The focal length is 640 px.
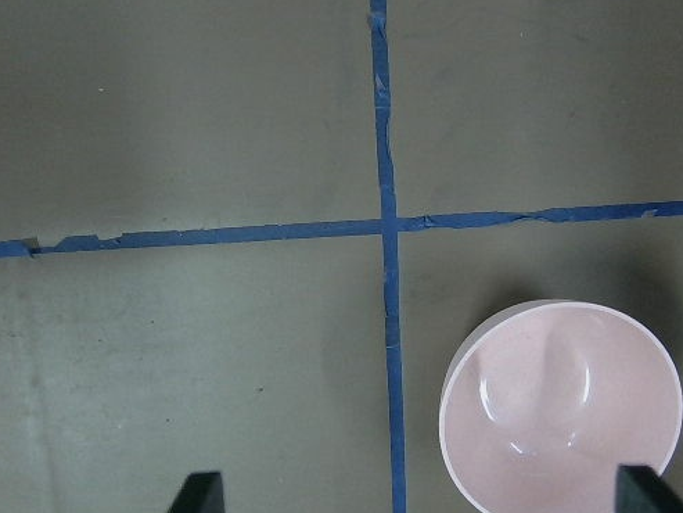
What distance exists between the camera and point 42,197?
0.415 metres

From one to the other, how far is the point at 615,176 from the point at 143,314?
32.7 centimetres

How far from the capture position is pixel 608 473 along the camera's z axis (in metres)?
0.423

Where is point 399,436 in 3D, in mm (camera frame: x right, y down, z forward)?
(41, 127, 455)

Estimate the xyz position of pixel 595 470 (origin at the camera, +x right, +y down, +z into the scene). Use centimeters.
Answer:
(17.2, 14.5, 42.8)

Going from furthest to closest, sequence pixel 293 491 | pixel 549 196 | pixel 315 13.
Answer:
pixel 293 491 → pixel 549 196 → pixel 315 13

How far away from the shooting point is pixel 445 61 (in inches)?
15.78

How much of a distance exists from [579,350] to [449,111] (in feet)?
0.608

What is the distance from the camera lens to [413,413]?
1.482 ft

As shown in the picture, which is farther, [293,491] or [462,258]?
[293,491]

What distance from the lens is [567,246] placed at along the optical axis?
16.86 inches

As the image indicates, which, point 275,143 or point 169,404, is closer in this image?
point 275,143

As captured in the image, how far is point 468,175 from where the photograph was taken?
16.40 inches

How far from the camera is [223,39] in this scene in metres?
0.397

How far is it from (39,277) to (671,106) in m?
0.427

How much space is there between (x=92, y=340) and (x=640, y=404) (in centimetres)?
36.3

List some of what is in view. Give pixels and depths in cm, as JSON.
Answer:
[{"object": "bowl", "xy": [561, 412], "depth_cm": 44.7}]

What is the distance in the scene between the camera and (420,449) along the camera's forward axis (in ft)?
1.502
